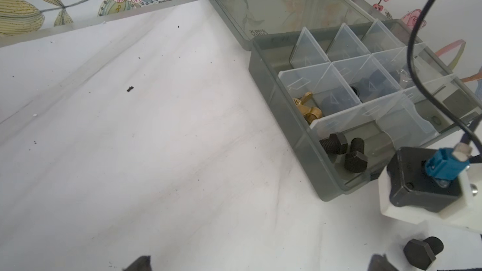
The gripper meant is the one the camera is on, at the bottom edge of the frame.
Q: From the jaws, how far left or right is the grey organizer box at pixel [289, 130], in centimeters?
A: Roughly 3.2 cm to the right.
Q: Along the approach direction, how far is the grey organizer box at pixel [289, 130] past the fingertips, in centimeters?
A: Around 16.6 cm to go.
